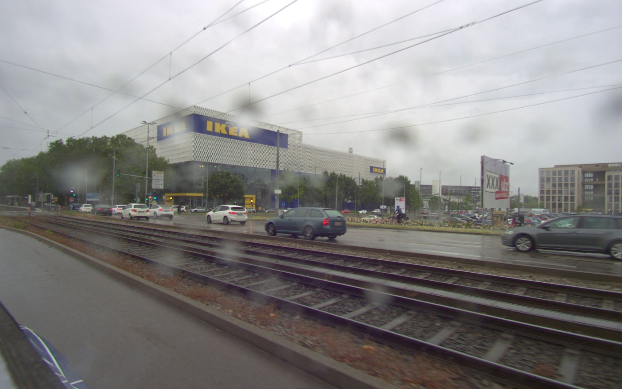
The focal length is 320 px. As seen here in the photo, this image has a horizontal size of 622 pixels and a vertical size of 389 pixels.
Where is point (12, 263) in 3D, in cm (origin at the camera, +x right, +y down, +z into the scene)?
(-755, 174, 830)

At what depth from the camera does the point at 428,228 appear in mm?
29411

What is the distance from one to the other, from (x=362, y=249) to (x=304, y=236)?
383cm

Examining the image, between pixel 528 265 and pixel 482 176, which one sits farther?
pixel 482 176

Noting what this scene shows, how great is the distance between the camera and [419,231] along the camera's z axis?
965 inches

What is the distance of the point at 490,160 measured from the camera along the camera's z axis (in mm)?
27654

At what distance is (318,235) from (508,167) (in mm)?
26542

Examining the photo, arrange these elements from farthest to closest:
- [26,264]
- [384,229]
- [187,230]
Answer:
[384,229], [187,230], [26,264]

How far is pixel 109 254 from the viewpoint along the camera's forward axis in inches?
436

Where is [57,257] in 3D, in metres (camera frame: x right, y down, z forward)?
(-6.96, 1.74, 9.04)

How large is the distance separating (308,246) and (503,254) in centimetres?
716

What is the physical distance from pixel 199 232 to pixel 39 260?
1049cm

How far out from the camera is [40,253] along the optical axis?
966 centimetres

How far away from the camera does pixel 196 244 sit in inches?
601

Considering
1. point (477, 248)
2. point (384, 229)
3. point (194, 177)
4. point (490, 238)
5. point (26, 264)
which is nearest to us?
point (26, 264)

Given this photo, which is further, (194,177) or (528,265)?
(194,177)

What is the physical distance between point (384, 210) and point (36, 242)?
6831cm

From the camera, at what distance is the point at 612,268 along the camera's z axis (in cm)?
1014

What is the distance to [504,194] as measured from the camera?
3061cm

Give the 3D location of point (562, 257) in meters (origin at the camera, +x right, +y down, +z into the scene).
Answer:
(8.83, 2.14, 11.13)

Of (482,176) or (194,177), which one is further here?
(194,177)

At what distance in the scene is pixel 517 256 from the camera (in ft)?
37.4

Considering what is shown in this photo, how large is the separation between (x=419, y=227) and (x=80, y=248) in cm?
2614
